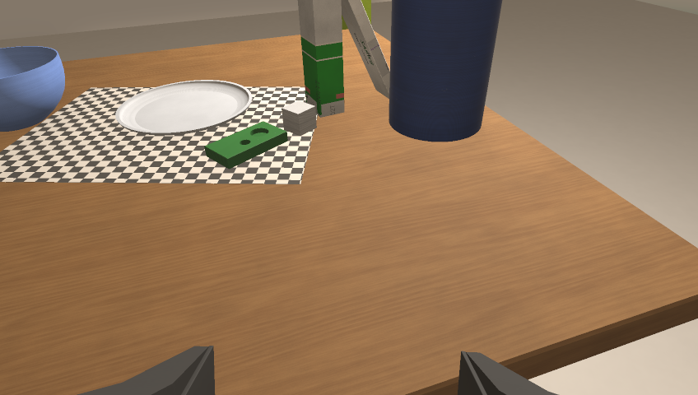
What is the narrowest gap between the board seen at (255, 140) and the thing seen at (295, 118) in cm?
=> 1.6 centimetres
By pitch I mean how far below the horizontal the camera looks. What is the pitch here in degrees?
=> 35 degrees
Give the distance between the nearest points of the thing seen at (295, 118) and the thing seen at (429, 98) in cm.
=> 8.5 centimetres
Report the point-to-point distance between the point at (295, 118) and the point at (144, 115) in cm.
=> 20.0 centimetres
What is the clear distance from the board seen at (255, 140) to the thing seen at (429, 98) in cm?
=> 12.0 centimetres
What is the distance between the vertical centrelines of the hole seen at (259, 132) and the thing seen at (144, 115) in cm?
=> 13.6 centimetres
